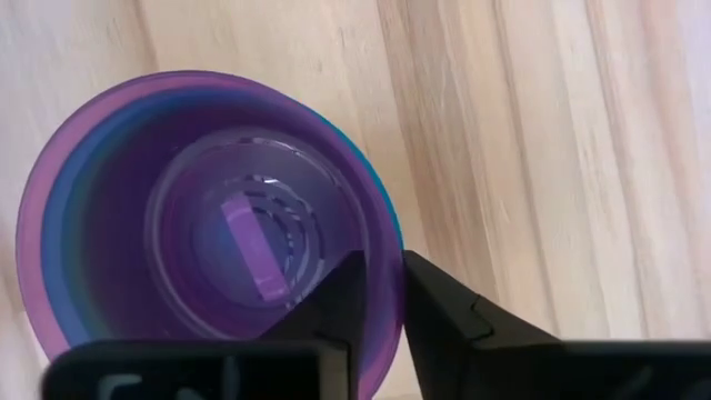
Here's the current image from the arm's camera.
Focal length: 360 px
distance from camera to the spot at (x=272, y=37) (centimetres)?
17.6 cm
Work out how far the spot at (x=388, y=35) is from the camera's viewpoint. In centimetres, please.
16.8 cm
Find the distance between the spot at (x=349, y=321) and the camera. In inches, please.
2.5 in
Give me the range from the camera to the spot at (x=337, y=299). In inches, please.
2.8 in
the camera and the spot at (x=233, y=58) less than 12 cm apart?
no
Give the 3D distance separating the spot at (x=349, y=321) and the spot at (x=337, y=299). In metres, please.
0.008 m
